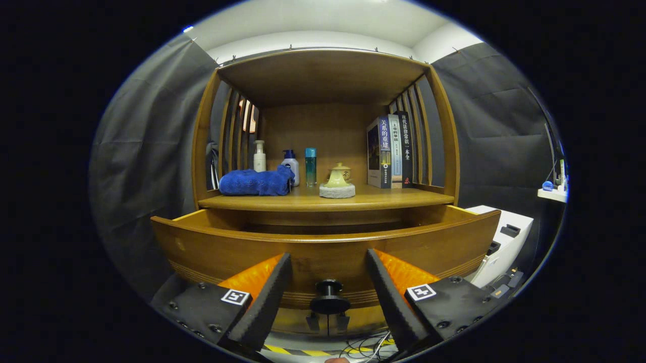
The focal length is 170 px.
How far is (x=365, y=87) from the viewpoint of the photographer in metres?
0.450

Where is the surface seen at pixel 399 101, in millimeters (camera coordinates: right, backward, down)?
(270, -486, -371)

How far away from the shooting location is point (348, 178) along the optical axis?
1.878ft

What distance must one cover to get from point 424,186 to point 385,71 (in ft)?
1.296

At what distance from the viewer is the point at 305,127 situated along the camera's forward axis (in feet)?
2.038

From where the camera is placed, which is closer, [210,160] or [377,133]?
[377,133]

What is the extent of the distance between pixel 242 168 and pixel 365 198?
0.407 m

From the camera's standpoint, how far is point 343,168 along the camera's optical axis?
0.548 meters

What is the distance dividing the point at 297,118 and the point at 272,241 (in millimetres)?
614

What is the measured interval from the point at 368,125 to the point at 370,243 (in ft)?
1.999

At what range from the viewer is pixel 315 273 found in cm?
14.5

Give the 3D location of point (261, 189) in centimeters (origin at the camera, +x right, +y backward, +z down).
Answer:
(-14.6, -35.1, 0.3)

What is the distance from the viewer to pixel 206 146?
0.959 ft

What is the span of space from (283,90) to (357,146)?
1.242 ft

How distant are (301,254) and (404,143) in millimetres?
460

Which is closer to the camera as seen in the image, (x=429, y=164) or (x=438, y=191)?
(x=438, y=191)

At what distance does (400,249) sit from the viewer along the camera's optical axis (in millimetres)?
147

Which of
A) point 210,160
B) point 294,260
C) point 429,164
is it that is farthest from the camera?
point 210,160

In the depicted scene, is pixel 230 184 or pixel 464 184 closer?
pixel 230 184

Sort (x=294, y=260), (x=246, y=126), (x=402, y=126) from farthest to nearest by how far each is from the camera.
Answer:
1. (x=246, y=126)
2. (x=402, y=126)
3. (x=294, y=260)

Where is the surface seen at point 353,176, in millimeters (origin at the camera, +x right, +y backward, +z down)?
(103, -646, -55)

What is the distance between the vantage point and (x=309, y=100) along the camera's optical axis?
0.567m

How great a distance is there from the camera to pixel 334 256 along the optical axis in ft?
0.475
